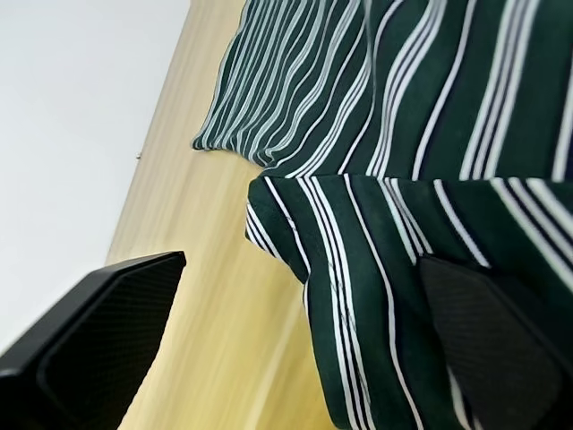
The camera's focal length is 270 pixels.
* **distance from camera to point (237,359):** 16 centimetres
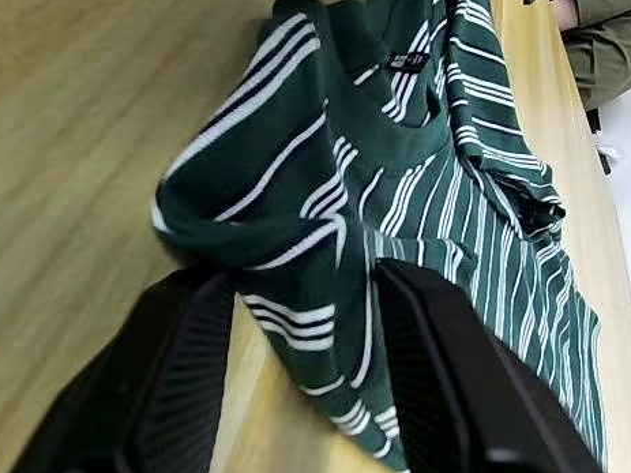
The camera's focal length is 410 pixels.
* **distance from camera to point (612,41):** 97 centimetres
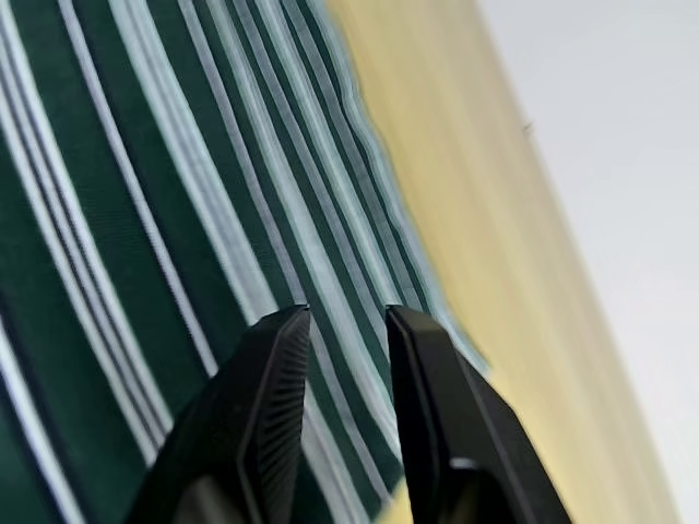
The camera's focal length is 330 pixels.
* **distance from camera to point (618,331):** 51 centimetres
